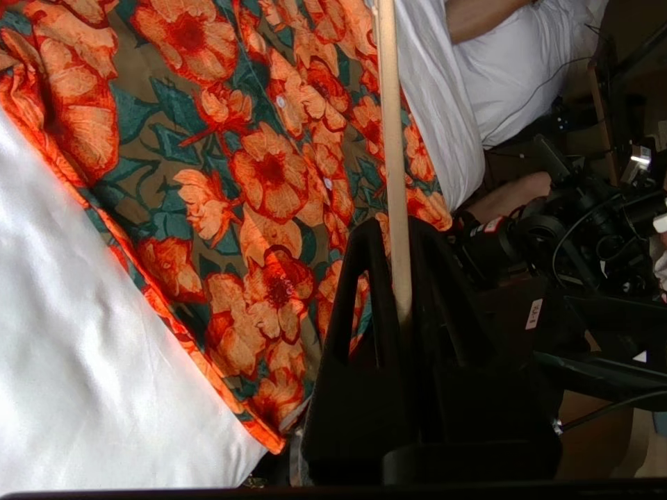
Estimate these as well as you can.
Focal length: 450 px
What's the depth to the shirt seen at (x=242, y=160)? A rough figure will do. about 44 cm
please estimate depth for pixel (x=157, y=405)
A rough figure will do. about 36 cm
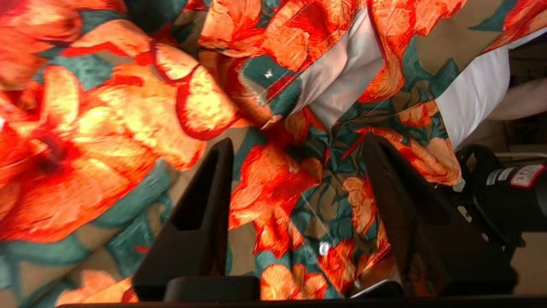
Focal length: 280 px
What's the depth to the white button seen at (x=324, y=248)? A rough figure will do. about 26 cm
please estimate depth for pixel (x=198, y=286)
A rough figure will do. about 7 cm
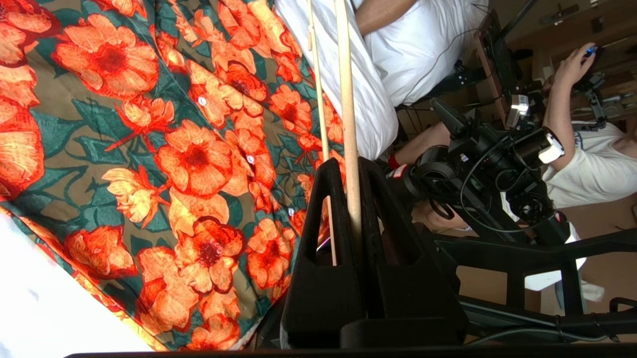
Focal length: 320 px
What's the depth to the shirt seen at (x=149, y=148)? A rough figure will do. about 38 cm
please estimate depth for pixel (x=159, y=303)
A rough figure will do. about 35 cm
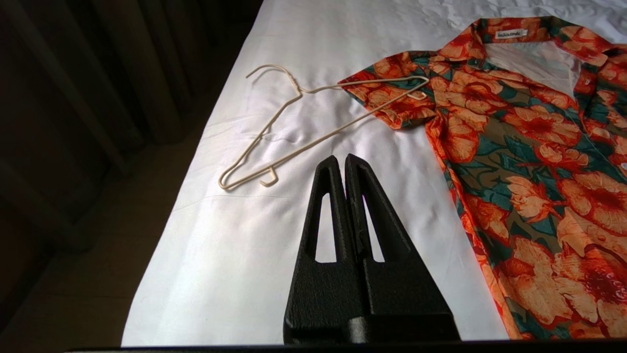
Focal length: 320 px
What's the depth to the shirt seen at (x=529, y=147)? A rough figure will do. about 44 cm
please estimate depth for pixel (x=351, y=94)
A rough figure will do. about 53 cm
